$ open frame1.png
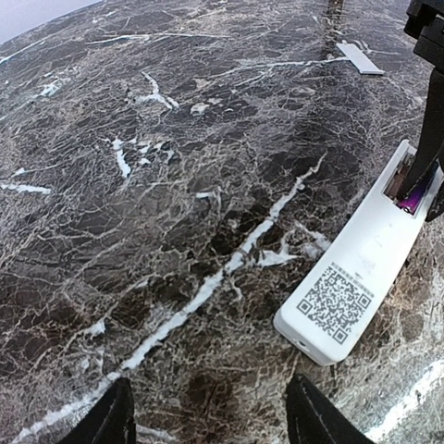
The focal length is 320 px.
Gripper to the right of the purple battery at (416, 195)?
No.
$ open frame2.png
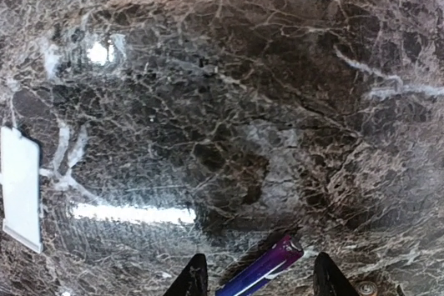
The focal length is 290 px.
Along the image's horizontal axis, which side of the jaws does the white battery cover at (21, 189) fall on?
Left.
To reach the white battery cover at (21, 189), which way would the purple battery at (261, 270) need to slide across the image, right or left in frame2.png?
Left.
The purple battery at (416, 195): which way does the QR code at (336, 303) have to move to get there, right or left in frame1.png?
Right.
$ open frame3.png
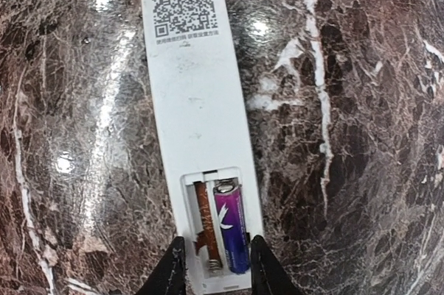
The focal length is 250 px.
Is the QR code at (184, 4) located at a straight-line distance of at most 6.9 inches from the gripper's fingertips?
Yes.
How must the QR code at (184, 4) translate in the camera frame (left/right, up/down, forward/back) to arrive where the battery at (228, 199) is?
Right: 0.7 inches, down: 3.1 inches, back: 0.0 inches.
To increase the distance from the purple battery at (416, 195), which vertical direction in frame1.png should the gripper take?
Down.
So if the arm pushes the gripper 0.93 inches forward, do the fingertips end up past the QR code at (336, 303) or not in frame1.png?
No.
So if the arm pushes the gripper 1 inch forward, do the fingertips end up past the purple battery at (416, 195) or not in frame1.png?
No.
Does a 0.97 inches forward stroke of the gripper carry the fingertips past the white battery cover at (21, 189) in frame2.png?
Yes.
